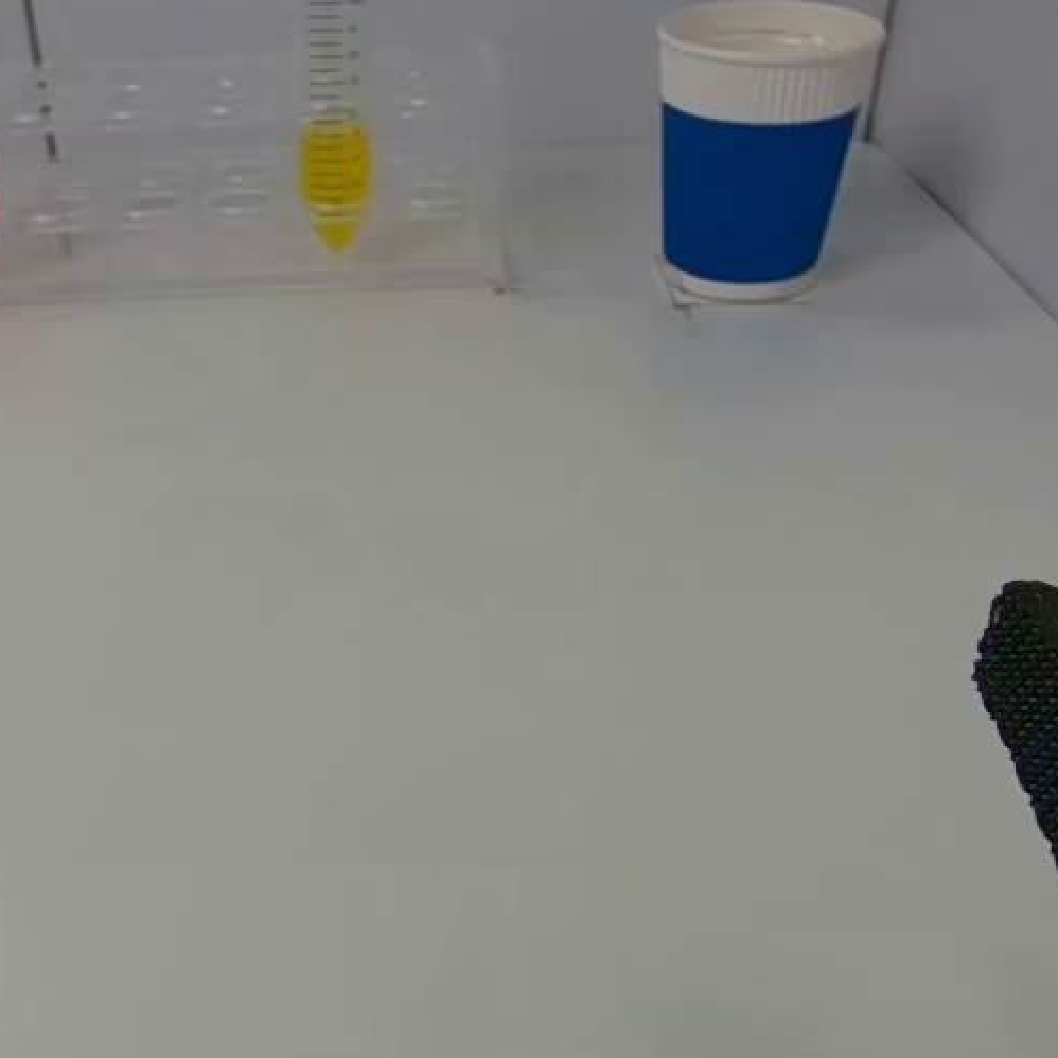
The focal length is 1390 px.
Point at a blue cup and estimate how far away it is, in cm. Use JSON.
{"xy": [772, 60], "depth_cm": 45.3}
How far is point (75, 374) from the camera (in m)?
0.488
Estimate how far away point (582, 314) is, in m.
0.512
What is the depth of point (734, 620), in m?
0.360
